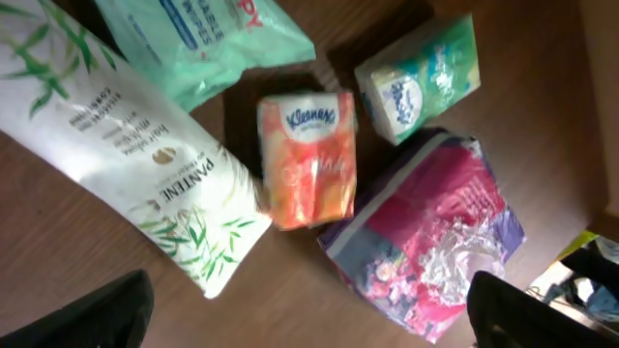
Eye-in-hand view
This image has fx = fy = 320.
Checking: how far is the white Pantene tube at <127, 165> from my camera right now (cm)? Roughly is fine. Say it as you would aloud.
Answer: Fourteen centimetres
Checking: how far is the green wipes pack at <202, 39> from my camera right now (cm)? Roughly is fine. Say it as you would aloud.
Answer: Thirteen centimetres
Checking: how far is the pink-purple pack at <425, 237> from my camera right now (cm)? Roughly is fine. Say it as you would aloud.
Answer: Twenty centimetres
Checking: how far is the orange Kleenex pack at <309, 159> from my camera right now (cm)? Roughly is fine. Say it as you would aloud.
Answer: Eighteen centimetres
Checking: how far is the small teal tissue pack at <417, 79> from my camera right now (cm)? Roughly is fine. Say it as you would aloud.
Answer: Eighteen centimetres
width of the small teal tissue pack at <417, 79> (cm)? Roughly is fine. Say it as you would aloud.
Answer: Eight centimetres
